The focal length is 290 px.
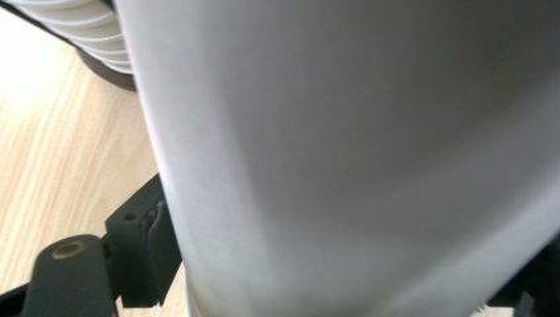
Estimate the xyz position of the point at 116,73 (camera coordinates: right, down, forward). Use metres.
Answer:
(-0.105, -0.055, 0.183)

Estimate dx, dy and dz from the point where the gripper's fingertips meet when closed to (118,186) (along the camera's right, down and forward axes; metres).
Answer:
(-0.116, 0.011, 0.074)

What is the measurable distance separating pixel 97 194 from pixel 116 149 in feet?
0.105

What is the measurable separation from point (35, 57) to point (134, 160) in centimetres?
10.6

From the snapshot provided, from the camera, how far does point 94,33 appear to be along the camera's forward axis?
0.137 meters

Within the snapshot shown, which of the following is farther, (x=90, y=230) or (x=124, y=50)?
(x=90, y=230)

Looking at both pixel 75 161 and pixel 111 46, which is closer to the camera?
pixel 111 46

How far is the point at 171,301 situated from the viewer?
0.583ft

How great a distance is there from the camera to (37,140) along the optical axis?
0.193 m

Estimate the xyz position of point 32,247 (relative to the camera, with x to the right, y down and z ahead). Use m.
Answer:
(-0.161, 0.058, 0.184)

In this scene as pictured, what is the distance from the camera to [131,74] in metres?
0.181

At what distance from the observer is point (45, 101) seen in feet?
0.645

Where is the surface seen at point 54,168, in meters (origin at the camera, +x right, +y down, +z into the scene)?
(-0.151, 0.006, 0.190)

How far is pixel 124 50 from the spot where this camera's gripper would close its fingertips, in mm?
122

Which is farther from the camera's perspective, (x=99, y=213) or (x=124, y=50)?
(x=99, y=213)

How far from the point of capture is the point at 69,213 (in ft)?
0.611

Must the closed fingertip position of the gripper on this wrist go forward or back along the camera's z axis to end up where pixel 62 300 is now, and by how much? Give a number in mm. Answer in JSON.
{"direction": "back", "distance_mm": 67}

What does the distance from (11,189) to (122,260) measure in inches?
7.58

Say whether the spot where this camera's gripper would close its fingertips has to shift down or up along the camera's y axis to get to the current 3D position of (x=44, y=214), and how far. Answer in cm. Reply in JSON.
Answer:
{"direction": "down", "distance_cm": 2.9}

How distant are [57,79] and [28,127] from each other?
0.124ft

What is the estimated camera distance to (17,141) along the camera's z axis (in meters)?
0.193

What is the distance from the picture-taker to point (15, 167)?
19.1 cm

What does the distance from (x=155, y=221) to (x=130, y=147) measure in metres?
0.145

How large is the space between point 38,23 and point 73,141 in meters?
0.076

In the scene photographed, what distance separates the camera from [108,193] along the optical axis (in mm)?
187
